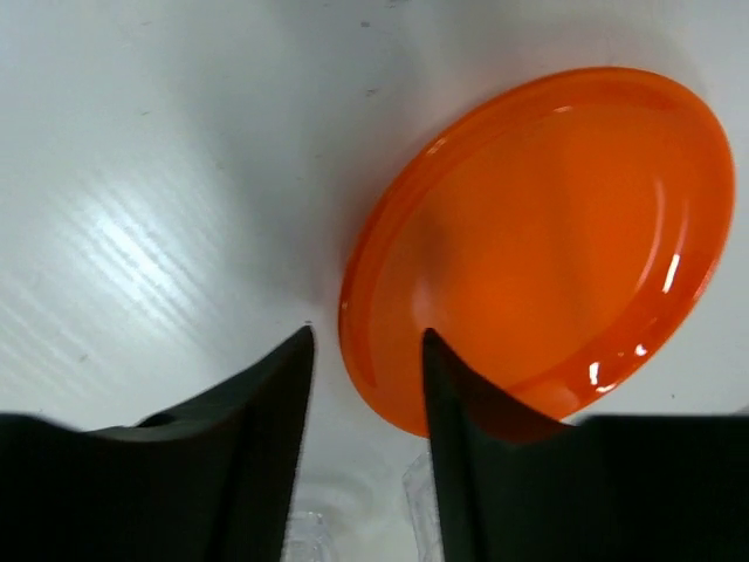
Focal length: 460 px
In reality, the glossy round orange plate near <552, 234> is 6.0in wide.
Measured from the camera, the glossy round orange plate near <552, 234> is 6.4in away.
